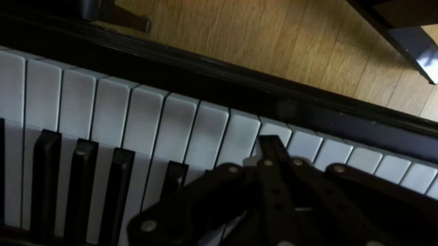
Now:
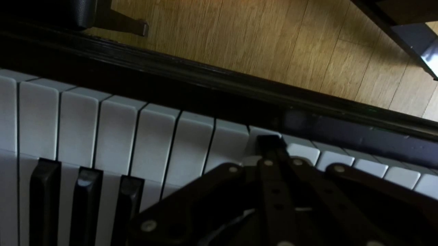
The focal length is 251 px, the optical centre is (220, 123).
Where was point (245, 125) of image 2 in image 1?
[227, 107]
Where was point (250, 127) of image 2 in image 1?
[232, 110]
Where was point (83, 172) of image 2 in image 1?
[81, 143]
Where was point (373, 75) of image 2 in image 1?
[370, 77]
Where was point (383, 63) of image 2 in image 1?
[380, 66]
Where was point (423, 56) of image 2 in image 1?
[418, 60]
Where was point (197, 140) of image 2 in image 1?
[183, 118]
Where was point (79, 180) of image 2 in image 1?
[77, 150]
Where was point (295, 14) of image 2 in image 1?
[294, 16]
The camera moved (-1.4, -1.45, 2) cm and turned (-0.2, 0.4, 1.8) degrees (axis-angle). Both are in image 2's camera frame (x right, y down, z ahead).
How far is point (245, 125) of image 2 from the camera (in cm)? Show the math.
In image 1: (227, 107)
Lens distortion: small
With the camera's turn undone = (227, 107) rotated by (0.2, -0.4, -1.8) degrees = (225, 106)
Disparity in x = 225 - 245 = -20 px
Pixels from centre = 225 - 220 = 5 px
Depth = (focal length * move right - pixels from centre * move ahead) / disparity = (251 * (-1.4) - 5 * 2) / (-20) = (-351.4 - 10) / (-20) = -361.4 / (-20) = 18.1 cm
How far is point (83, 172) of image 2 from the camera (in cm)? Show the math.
In image 1: (81, 143)
Lens distortion: small
With the camera's turn undone = (81, 143) rotated by (0.2, -0.4, -1.8) degrees = (79, 147)
Disparity in y = 147 - 172 = -25 px
Pixels from centre = 147 - 123 = 24 px
Depth = (focal length * move down - pixels from centre * move ahead) / disparity = (251 * (-1.45) - 24 * 2) / (-25) = (-363.95 - 48) / (-25) = -411.95 / (-25) = 16.5 cm
